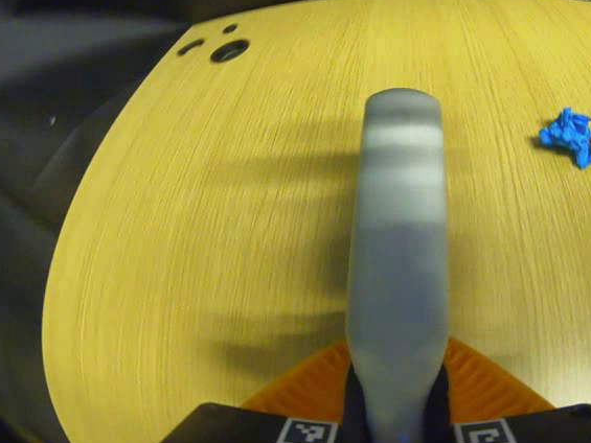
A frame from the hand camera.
> Less than 2 centimeters from the camera: is that where the spot at pixel x=573, y=412 is? Answer yes or no.
no
> The spot at pixel x=487, y=184 and the spot at pixel x=472, y=277: distance? (Unit: centimeters) Roughly is fine.
7
> Which is the far one, the spot at pixel x=279, y=162 or the spot at pixel x=472, y=277?
spot at pixel x=279, y=162
> hey which is further back, the spot at pixel x=452, y=412 or the spot at pixel x=487, y=184
spot at pixel x=487, y=184
> Compute the norm of the vector from the spot at pixel x=168, y=378 to the spot at pixel x=573, y=412. (Unit: centimeters) Roughly is fine.
23
> How far back from the spot at pixel x=168, y=378 is the spot at pixel x=331, y=139 along the optical axis? (Unit: centimeters) Roughly is fine.
5
